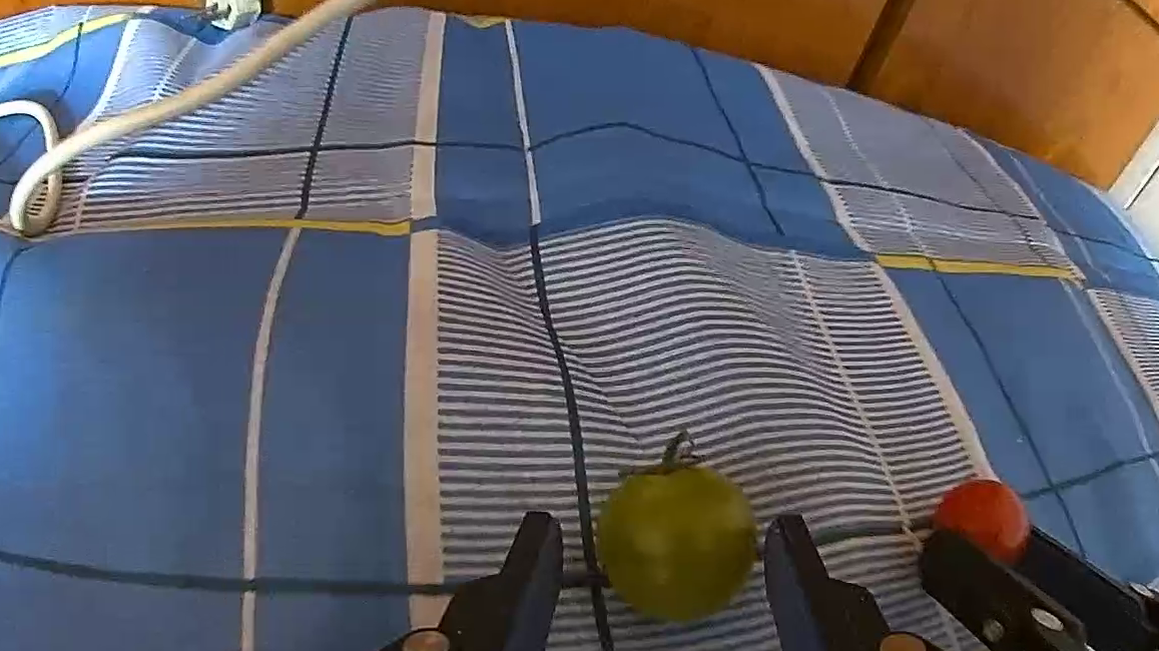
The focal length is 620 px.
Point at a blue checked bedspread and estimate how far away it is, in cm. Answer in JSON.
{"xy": [385, 304], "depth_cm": 14.7}
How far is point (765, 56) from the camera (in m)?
0.333
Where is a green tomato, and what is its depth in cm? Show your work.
Location: (679, 526)
Endpoints: (621, 596), (734, 484)
Size in the image = sqrt((734 - 621)^2 + (596 - 484)^2) = 159 px
True size ≈ 3.2 cm
Distance = focal length * true size / size in the image = 620 * 3.2 / 159 = 12.5 cm
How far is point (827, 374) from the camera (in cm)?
18.6
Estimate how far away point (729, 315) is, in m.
0.184
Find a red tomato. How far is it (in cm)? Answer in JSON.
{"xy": [986, 512], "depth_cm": 14.6}
